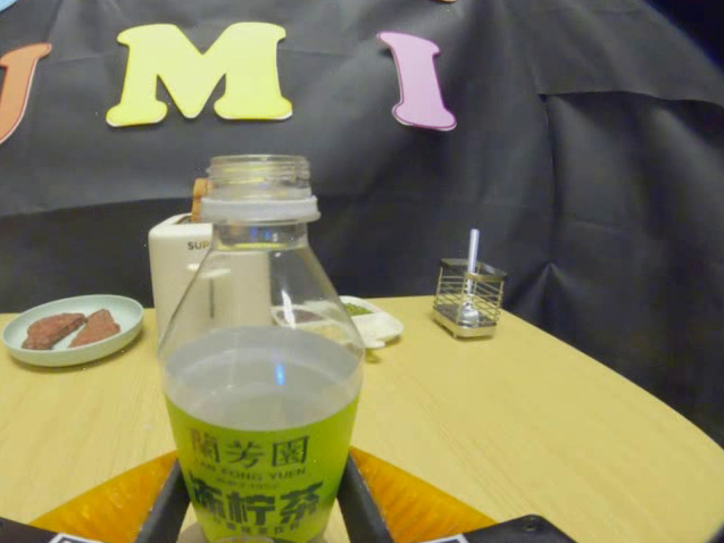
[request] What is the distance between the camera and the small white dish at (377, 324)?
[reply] 18.6 inches.
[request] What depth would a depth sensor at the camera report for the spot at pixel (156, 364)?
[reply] 13.7 inches.
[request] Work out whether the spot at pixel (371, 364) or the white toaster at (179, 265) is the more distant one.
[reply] The spot at pixel (371, 364).
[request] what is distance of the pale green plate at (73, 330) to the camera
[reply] 14.1 inches.
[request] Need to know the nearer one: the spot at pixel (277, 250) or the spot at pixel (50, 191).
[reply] The spot at pixel (277, 250).
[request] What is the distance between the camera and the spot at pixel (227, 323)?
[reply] 3.5 inches.
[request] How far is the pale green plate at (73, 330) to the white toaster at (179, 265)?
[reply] 9.2 inches.
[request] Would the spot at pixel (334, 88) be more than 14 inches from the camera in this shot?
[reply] Yes.
